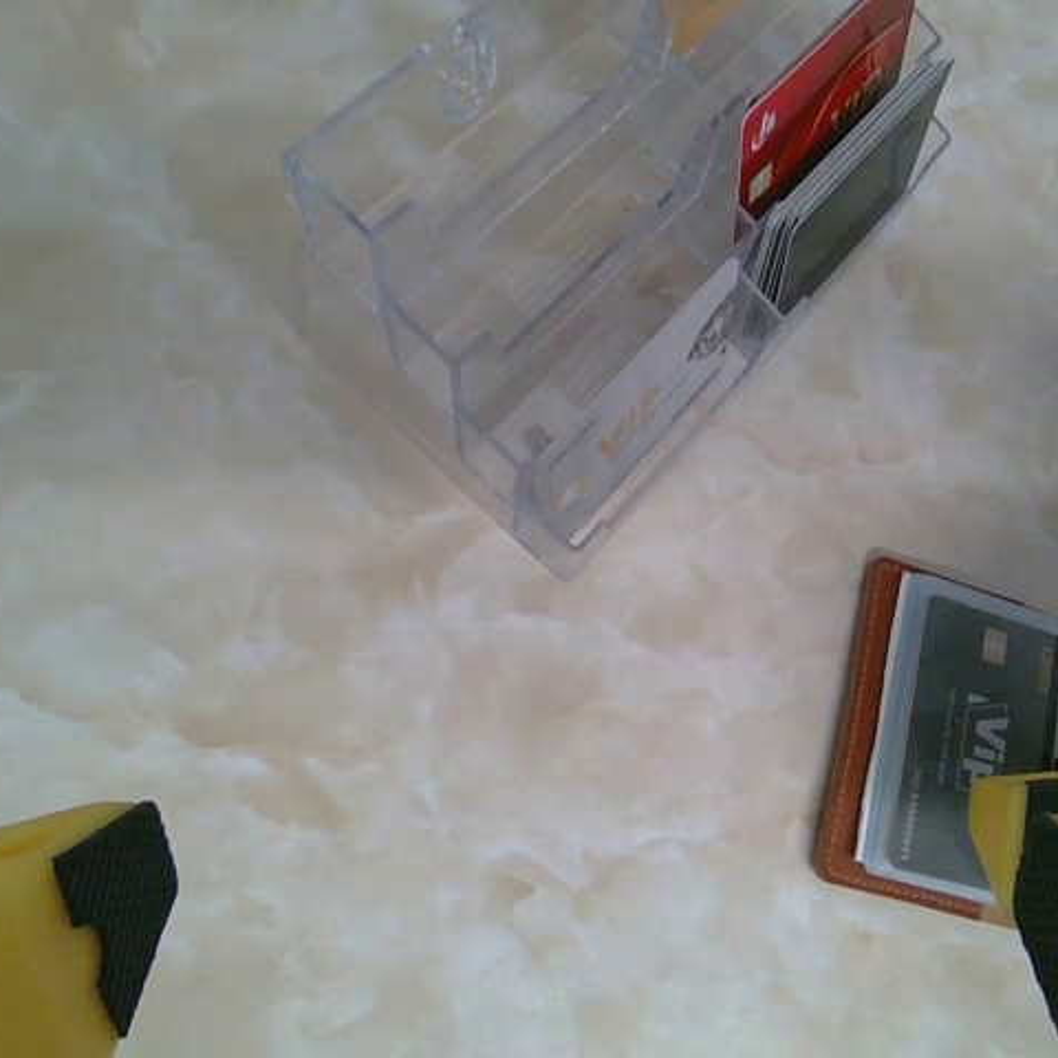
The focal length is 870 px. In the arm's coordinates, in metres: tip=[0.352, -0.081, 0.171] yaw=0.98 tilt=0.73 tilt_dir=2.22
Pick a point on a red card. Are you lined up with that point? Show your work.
Red card: pixel (794, 122)
Spot straight below the gripper: (437, 781)
Gap right in the image ≈ 0.083 m
Gap up in the image ≈ 0.178 m
Image right, in the arm's axes = (cos(yaw), sin(yaw)) = (cos(0.98), sin(0.98)) = (0.557, 0.830)
Image up, in the arm's axes = (-sin(yaw), cos(yaw)) = (-0.830, 0.557)
Move = gap right * image right + gap up * image up = 0.083 * (0.557, 0.830) + 0.178 * (-0.830, 0.557) = (-0.102, 0.168) m
Goal = tip + move = (0.352, -0.081) + (-0.102, 0.168) = (0.250, 0.087) m
Distance to move = sqrt((-0.102)^2 + 0.168^2) = 0.197 m
Lined up (within 0.02 m)? 0.197 >= 0.02, so no
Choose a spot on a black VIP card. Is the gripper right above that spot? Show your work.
Black VIP card: pixel (990, 671)
Spot straight below the gripper: (437, 781)
Gap right in the image ≈ 0.174 m
Gap up in the image ≈ 0.033 m
Image right, in the arm's axes = (cos(yaw), sin(yaw)) = (cos(0.98), sin(0.98)) = (0.557, 0.830)
Image up, in the arm's axes = (-sin(yaw), cos(yaw)) = (-0.830, 0.557)
Move = gap right * image right + gap up * image up = 0.174 * (0.557, 0.830) + 0.033 * (-0.830, 0.557) = (0.070, 0.163) m
Goal = tip + move = (0.352, -0.081) + (0.070, 0.163) = (0.422, 0.082) m
Distance to move = sqrt(0.070^2 + 0.163^2) = 0.177 m
Lined up (within 0.02 m)? 0.177 >= 0.02, so no
